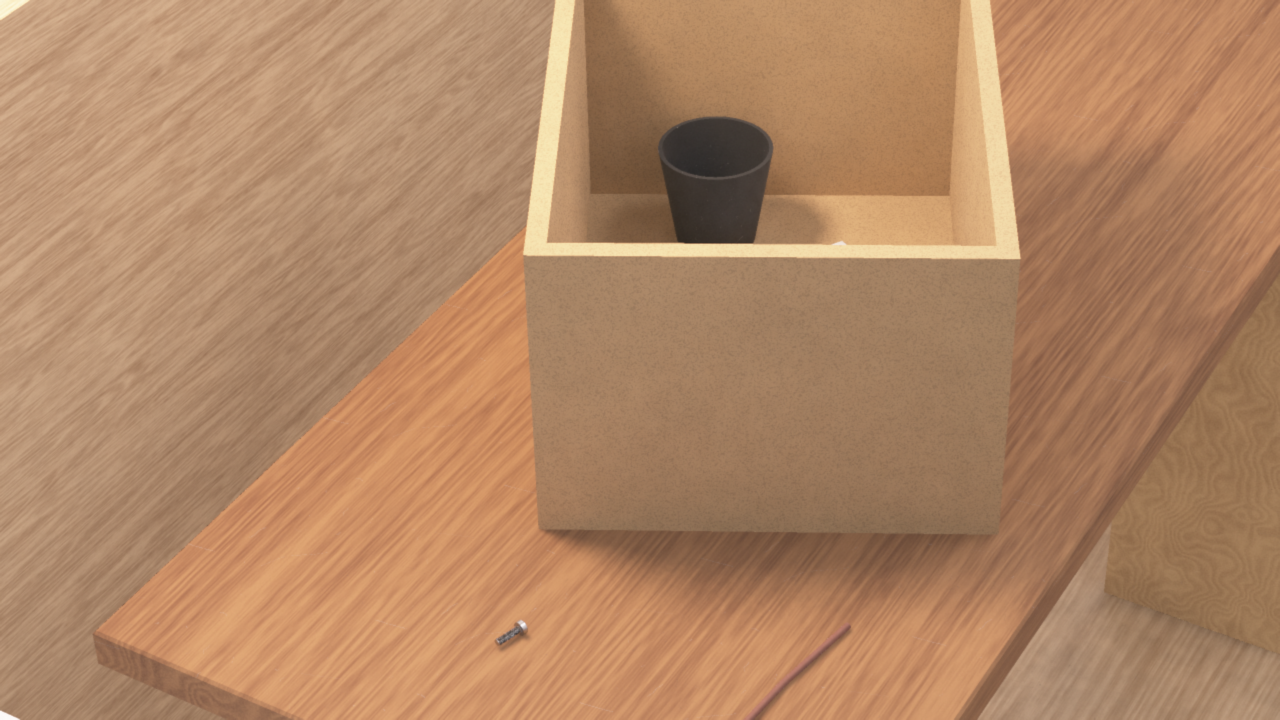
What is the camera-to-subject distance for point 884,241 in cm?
205.2

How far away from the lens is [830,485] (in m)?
1.773

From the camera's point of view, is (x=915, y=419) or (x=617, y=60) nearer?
(x=915, y=419)

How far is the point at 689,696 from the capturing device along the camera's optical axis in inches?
66.16

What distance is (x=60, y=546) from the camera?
203.7 centimetres

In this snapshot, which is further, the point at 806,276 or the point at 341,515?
the point at 341,515

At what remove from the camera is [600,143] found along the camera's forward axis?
6.829 feet

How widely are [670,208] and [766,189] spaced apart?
0.097 metres

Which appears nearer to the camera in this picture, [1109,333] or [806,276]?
[806,276]

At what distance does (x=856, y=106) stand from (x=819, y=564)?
42.7 cm

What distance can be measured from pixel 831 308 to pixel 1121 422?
11.69 inches

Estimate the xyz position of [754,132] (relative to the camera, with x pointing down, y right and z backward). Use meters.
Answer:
(-0.168, 0.085, -2.036)

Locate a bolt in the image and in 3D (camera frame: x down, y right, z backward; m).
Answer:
[513, 632], at (0.170, -0.079, -1.719)

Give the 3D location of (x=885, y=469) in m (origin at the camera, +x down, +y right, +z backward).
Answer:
(0.070, 0.157, -1.763)

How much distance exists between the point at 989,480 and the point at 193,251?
65.8 centimetres

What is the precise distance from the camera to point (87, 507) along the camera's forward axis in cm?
205.3

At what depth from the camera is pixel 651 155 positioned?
2.086 metres

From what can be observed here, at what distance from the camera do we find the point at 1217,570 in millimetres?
2960
